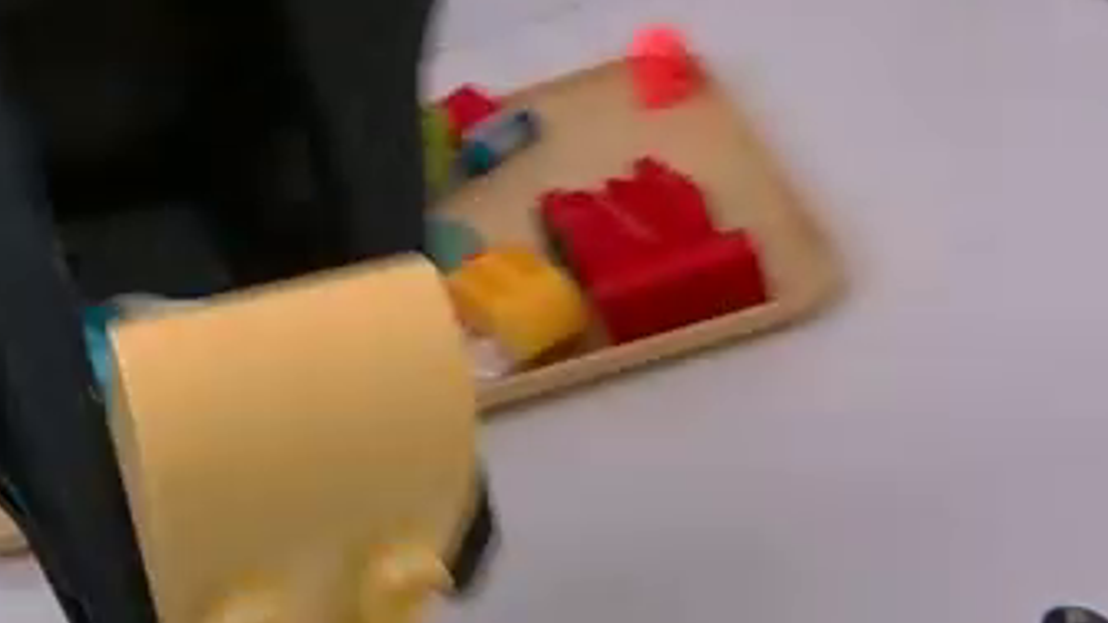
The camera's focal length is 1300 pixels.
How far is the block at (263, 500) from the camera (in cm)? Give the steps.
Real span ≈ 3.3 cm
Edges: (132, 523), (477, 463)
Span in pixels = √((477 - 132)² + (523 - 463)²) = 350 px
Depth = focal length · real span / span in pixels = 1300 · 3.3 / 350 = 12.3 cm
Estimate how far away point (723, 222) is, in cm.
56.3
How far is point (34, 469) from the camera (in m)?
0.131
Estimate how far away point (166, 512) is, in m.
0.116
